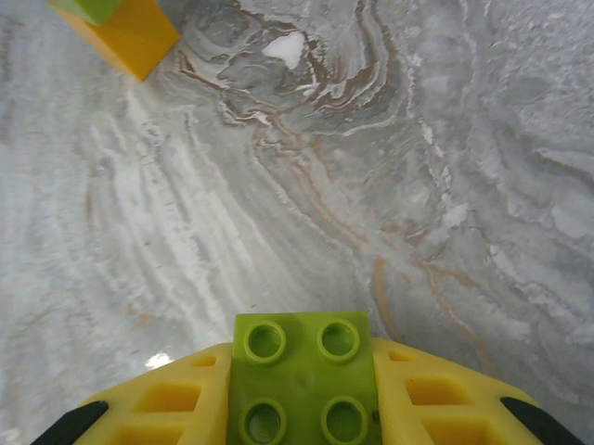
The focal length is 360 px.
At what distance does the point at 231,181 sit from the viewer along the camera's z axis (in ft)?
0.47

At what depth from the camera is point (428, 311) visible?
105mm

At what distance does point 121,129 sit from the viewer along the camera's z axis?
174mm

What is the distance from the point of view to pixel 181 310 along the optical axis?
12.9cm

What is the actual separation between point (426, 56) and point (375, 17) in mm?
32

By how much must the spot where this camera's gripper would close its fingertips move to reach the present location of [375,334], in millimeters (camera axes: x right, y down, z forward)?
(22, -2, 14)

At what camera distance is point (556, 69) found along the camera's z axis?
120 millimetres

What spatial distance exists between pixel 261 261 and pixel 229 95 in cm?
8.0

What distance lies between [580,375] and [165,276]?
0.13 meters

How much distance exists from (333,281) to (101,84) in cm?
16.7

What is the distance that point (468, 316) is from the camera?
0.10 m

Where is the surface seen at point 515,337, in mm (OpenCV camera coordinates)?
(58, 31, 96)

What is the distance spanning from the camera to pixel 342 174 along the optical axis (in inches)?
5.10

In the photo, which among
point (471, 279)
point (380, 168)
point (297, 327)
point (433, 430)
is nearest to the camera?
point (433, 430)

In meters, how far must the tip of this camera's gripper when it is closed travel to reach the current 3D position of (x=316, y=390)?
0.02

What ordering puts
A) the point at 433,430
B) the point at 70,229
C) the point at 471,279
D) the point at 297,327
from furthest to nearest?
the point at 70,229
the point at 471,279
the point at 297,327
the point at 433,430

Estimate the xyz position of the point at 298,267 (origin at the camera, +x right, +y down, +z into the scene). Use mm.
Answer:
(0, 15, 122)

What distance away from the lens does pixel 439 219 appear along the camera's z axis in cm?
11.4

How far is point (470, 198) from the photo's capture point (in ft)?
0.37

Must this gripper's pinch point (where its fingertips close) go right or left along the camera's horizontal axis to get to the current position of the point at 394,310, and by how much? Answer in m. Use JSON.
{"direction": "right", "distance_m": 0.028}

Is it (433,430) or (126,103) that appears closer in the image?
(433,430)

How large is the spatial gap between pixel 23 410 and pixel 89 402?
0.10 meters

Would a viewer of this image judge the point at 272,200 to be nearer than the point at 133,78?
Yes

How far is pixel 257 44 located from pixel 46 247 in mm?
133

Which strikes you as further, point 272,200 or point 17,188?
point 17,188

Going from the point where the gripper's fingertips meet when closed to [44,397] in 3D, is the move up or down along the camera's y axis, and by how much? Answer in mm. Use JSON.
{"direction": "down", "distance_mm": 29}

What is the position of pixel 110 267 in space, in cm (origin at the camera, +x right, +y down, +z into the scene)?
(-7.6, 1.8, 14.5)
